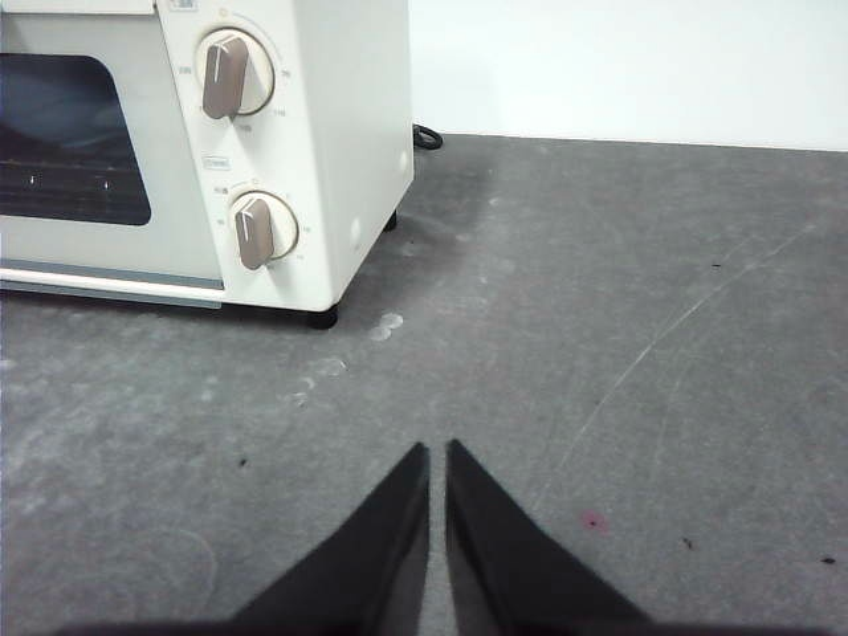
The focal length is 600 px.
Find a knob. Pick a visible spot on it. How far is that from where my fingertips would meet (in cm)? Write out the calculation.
Where the fingertips would meet: at (439, 459), depth ≈ 12.3 cm
Knob: at (233, 65), depth ≈ 25.3 cm
Ahead = object depth - fingertip depth = 25.3 - 12.3 = 13.0 cm
Right of the fingertips ≈ -8.5 cm
Down from the fingertips ≈ -13.5 cm
Total distance = sqrt(ahead^2 + right^2 + down^2) = sqrt(13.0^2 + (-8.5)^2 + (-13.5)^2) = 20.6 cm
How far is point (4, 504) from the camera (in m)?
0.26
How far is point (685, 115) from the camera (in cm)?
64.4
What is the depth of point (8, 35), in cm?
27.9
